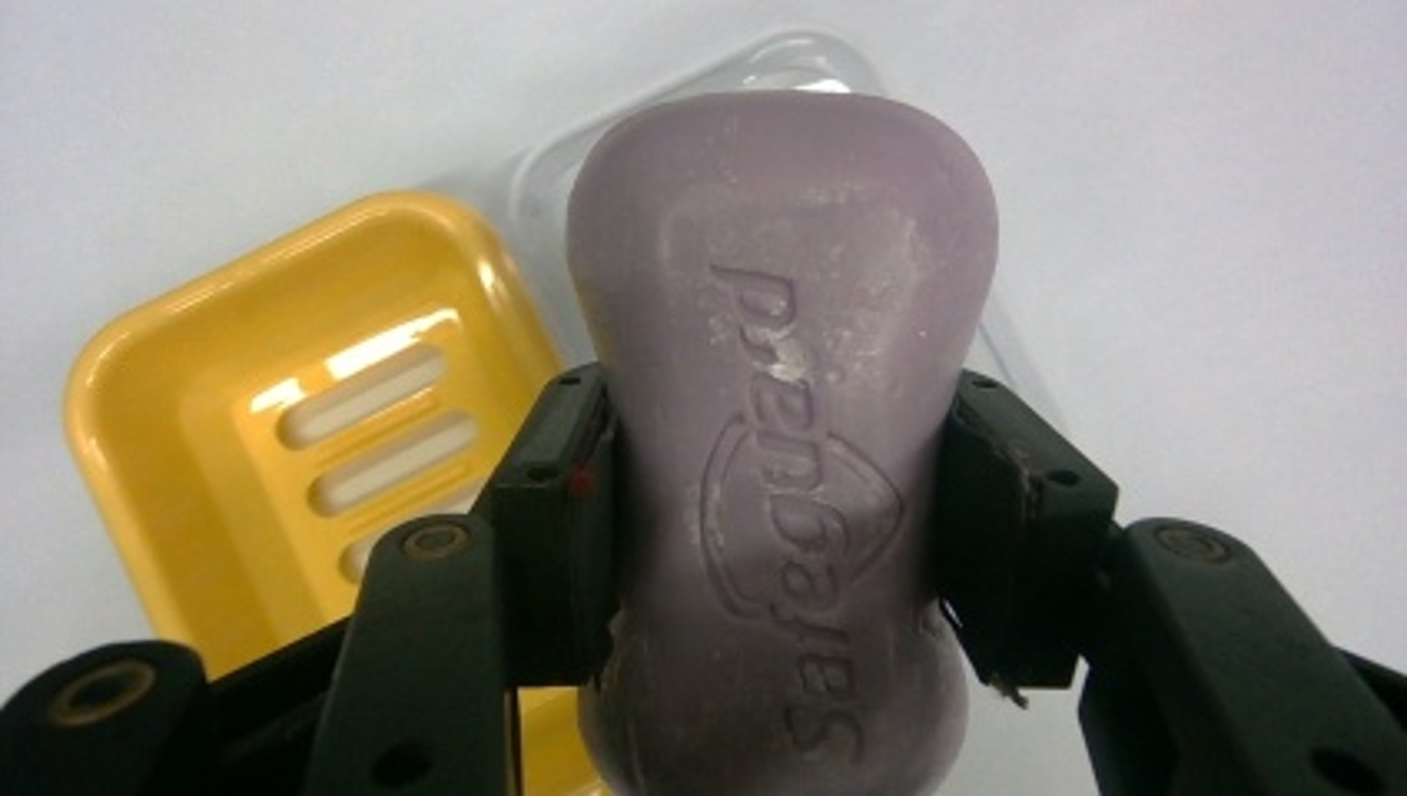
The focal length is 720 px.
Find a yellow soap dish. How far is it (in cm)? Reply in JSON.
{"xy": [250, 449], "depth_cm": 16.6}
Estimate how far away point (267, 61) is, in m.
0.182
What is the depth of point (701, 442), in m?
0.072
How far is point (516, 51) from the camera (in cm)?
18.3
